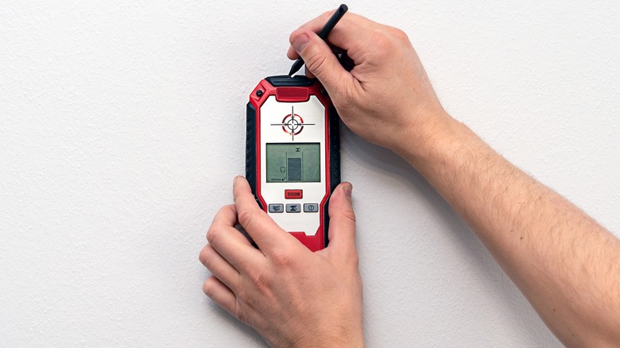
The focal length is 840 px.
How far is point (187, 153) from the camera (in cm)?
79.6
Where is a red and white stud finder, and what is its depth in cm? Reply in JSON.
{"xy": [293, 155], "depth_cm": 77.7}
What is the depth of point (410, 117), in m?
0.761
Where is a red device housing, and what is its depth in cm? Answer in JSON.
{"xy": [331, 142], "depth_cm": 78.3}
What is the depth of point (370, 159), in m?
0.802
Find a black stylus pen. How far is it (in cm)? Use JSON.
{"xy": [322, 34], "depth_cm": 75.9}
